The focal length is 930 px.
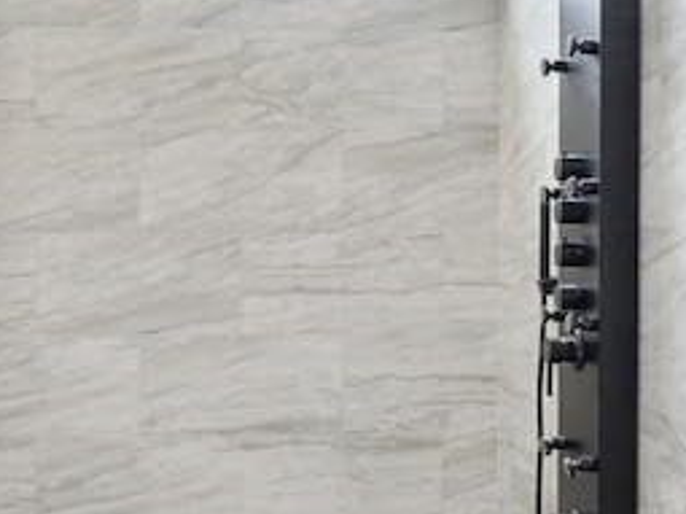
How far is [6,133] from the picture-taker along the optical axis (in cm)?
251

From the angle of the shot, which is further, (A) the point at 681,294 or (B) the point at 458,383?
(B) the point at 458,383

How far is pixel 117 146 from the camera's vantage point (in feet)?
8.29

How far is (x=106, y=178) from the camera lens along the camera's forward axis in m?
2.53

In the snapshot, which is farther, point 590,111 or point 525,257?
point 525,257

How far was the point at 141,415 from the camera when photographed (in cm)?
255

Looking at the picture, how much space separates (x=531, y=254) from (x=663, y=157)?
2.60 ft

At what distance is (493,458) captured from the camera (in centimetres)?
259

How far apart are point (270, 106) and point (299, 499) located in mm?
1084

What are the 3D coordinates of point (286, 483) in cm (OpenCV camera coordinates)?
(-16, 62, 257)

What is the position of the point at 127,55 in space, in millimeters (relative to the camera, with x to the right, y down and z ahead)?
(-588, -550, 2528)

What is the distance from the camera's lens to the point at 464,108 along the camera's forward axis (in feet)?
8.47

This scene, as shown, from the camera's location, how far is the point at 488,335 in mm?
2581

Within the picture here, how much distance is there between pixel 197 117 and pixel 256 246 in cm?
39

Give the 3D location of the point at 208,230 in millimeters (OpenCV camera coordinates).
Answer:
(-369, -73, 2542)

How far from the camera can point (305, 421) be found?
2572mm

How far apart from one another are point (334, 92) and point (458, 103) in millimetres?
344

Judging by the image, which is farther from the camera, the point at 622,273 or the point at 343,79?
the point at 343,79

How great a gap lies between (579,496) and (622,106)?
2.21ft

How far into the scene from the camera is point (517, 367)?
7.75ft

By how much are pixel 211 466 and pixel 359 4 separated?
134 centimetres
